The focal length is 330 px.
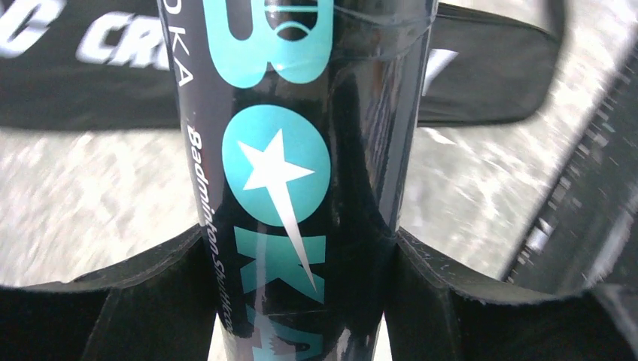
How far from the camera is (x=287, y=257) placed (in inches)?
3.29

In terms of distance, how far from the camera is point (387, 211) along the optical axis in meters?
0.091

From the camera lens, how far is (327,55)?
6.6 centimetres

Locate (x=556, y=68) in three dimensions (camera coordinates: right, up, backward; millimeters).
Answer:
(237, 113, -320)

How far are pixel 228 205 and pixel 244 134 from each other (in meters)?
0.020

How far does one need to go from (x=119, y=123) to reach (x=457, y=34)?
348 millimetres

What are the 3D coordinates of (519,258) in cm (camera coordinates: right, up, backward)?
(19.6, -7.4, -31.3)

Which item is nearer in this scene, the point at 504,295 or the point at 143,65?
the point at 504,295

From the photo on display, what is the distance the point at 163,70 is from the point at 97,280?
12.33 inches

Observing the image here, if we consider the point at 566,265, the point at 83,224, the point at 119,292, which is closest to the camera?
the point at 119,292

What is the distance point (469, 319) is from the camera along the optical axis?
0.187 ft

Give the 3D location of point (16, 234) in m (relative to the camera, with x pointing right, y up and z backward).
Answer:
(-0.315, -0.054, -0.336)

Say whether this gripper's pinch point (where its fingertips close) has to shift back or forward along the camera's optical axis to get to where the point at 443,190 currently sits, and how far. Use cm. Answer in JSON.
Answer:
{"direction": "forward", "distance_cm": 17.0}

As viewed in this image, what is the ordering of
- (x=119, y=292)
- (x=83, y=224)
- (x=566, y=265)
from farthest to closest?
(x=83, y=224) > (x=566, y=265) > (x=119, y=292)

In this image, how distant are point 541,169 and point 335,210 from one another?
0.320 meters

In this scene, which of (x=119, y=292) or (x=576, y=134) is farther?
(x=576, y=134)

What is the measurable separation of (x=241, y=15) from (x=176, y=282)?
2.71 inches

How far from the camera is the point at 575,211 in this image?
1.023 feet

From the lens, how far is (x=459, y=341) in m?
0.061

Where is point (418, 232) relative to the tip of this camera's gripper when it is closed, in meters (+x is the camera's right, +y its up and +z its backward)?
(0.105, -0.032, -0.169)

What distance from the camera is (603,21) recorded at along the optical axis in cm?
31.9

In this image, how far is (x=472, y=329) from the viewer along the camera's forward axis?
56 millimetres

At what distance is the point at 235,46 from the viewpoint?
0.218 feet

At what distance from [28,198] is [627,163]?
0.604 meters

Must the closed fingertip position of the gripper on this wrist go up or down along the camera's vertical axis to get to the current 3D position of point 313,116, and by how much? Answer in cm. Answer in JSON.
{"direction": "up", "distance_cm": 3.2}

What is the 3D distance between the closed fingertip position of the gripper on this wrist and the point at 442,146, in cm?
22.1
